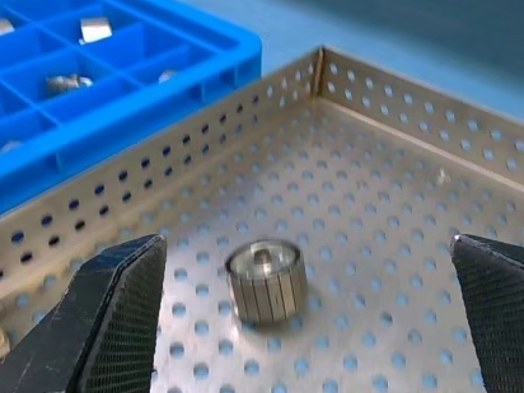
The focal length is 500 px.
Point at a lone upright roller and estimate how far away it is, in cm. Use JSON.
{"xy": [266, 279], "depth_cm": 21.4}
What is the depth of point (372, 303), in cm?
23.4
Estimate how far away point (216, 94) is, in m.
0.293
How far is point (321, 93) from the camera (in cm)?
36.1
